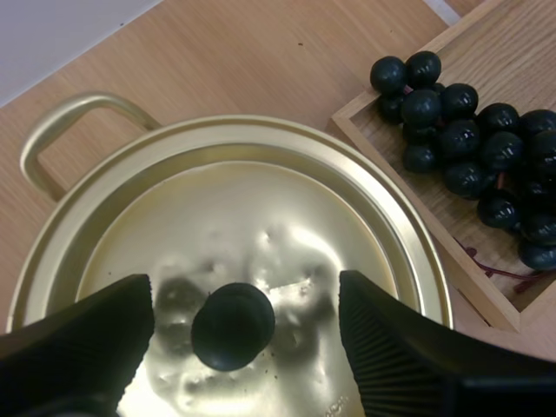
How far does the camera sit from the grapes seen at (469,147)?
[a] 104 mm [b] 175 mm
b
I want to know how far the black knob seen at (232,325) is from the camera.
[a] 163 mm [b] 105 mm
b
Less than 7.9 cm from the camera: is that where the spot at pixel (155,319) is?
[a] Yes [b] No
b
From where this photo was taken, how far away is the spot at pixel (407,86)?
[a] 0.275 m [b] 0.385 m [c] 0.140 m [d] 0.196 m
d
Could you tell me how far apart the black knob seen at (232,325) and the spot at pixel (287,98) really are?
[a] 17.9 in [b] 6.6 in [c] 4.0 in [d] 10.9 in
b
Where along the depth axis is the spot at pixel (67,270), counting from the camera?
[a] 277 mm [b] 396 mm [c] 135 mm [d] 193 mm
c
